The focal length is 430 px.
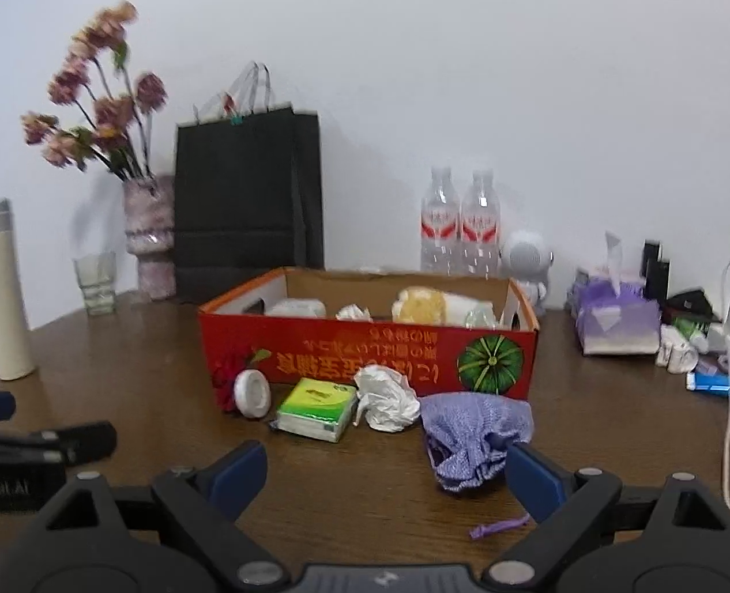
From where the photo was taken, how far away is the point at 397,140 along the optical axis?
0.696 meters

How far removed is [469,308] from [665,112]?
1.685 feet

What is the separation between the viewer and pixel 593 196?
0.628 meters

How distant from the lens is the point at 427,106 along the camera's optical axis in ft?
2.192

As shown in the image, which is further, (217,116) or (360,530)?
(217,116)

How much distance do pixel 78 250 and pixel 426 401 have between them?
1.053 m

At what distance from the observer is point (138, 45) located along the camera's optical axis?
774mm

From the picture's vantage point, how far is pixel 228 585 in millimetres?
50

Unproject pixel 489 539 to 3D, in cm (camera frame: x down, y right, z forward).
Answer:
(13.7, 7.0, 20.8)

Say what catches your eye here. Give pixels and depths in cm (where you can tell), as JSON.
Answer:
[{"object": "white round disc", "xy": [252, 394], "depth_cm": 34.3}, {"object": "tissue box", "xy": [614, 319], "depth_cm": 44.2}, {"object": "green tissue pack", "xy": [318, 408], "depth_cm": 31.9}, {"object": "purple cloth pouch", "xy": [474, 435], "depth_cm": 24.7}, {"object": "red flower", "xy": [226, 377], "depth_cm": 34.3}, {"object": "open red cardboard box", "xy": [363, 360]}]

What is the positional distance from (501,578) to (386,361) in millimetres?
328

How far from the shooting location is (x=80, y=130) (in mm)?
666

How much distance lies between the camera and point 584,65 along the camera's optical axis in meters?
0.576

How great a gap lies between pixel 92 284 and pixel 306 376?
0.536 meters

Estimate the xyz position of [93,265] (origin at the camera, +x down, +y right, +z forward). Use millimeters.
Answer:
(-69, -495, 671)

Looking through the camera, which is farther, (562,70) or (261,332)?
(562,70)

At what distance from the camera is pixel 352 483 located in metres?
0.264

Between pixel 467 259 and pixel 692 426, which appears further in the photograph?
pixel 467 259
